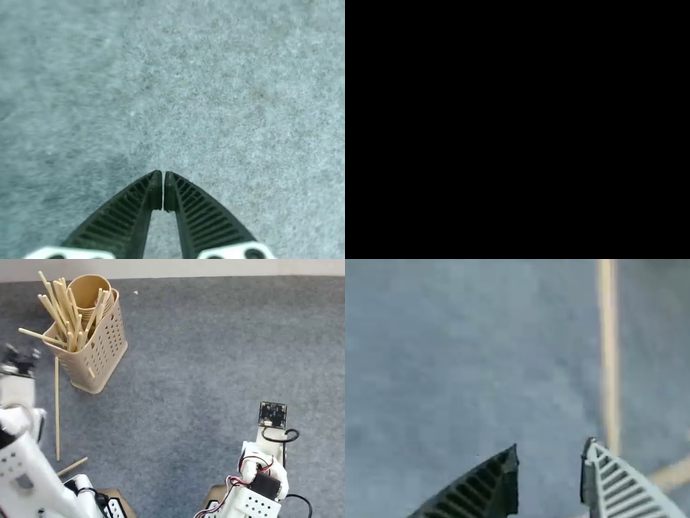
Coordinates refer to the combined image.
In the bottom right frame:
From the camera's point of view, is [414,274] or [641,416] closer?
[641,416]

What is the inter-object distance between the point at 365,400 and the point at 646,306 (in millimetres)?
212

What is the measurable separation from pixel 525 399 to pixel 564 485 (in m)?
0.061

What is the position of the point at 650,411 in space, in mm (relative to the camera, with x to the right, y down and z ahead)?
(79, 13, 243)

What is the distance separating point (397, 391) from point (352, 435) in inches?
2.11

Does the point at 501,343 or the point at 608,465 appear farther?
the point at 501,343

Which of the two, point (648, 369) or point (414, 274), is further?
point (414, 274)

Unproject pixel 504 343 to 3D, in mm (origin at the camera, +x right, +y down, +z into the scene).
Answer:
(-9, -29, 278)

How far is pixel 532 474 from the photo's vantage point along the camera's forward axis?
0.274 m

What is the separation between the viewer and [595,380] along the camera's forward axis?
0.255 m

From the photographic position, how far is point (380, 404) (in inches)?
12.38

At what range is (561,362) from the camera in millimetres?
263

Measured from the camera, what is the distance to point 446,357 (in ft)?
0.966

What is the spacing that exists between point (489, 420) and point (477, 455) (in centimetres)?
2.5

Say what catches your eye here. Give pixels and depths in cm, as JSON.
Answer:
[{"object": "long chopstick", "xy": [605, 313], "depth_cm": 25.3}]

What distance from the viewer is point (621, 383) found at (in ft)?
0.820

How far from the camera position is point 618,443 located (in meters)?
0.252

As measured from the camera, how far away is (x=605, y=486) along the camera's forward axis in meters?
0.104
